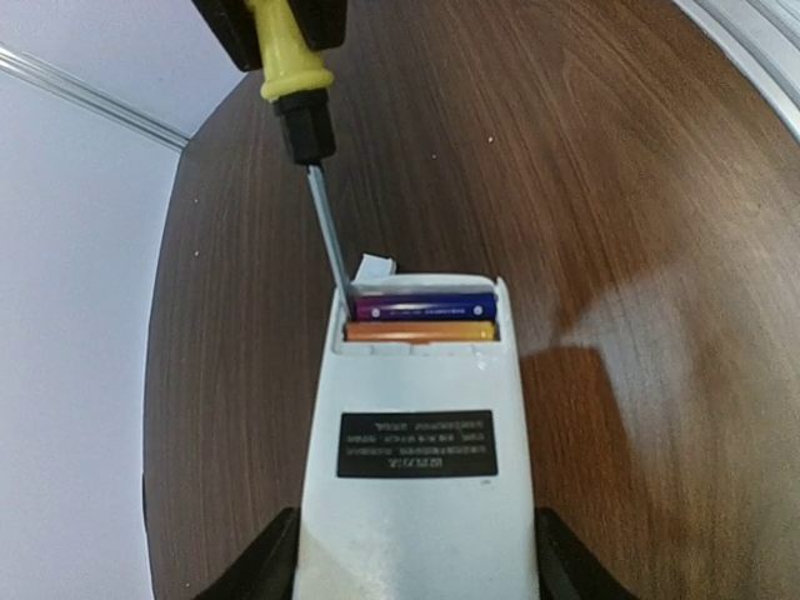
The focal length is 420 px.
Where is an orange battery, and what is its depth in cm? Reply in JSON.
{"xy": [415, 331], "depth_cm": 12.0}
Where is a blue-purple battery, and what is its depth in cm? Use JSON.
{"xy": [409, 306], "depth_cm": 12.7}
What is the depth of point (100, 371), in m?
0.484
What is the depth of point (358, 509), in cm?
8.5
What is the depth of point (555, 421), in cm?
18.0
